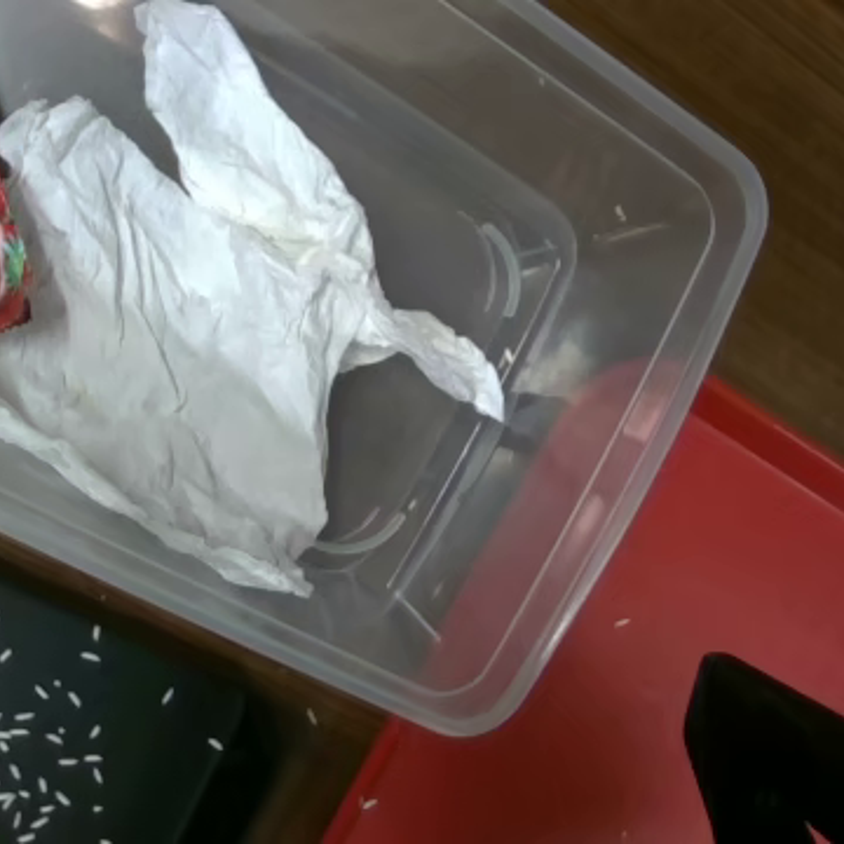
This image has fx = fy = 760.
the white napkin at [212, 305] lateral side relative to the gripper = left
end effector to the white napkin axial = 7 in
